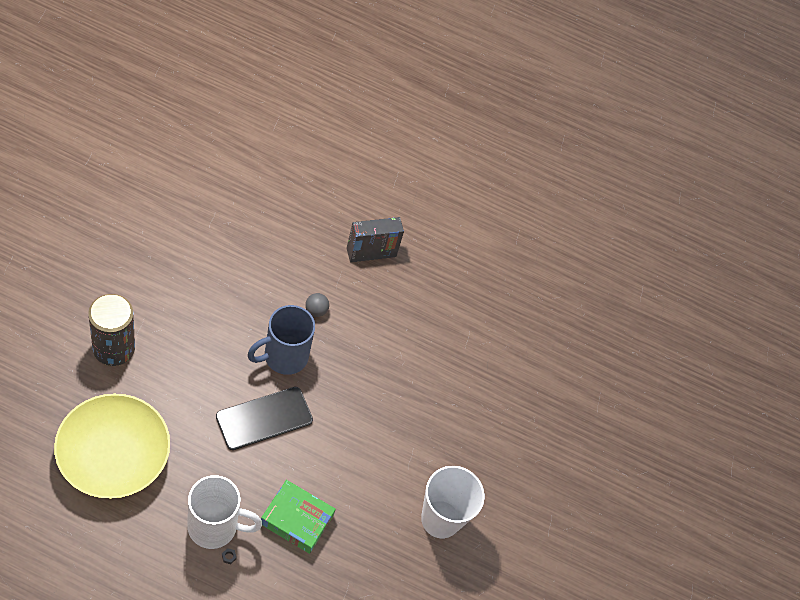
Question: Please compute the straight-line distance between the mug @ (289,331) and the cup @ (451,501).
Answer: 1.2 ft

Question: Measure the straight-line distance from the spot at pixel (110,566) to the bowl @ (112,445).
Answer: 0.6 ft

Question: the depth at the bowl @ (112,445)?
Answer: 6.0 ft

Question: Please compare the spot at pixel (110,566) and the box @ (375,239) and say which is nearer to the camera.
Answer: the spot at pixel (110,566)

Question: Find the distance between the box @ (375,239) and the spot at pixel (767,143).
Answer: 2.8 ft

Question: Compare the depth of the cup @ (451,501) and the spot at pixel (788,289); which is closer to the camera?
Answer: the cup @ (451,501)

